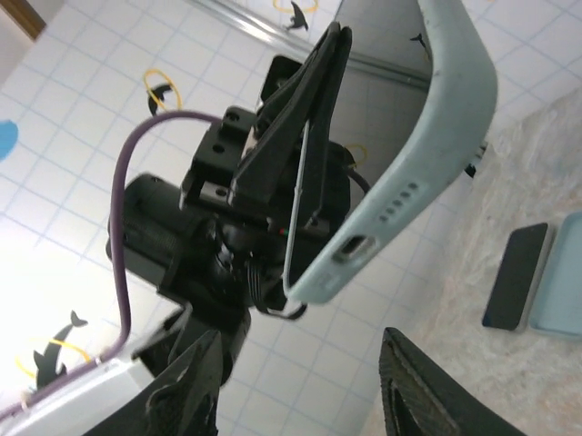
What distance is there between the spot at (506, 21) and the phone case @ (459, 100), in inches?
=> Close to 24.5 inches.
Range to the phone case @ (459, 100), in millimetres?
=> Looks like 49 millimetres.
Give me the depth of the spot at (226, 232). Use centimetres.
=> 21.4 centimetres.
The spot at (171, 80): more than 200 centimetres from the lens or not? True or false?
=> False
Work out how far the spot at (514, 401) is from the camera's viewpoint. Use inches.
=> 14.5 inches from the camera.
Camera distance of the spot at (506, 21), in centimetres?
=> Estimated at 52.3 centimetres.
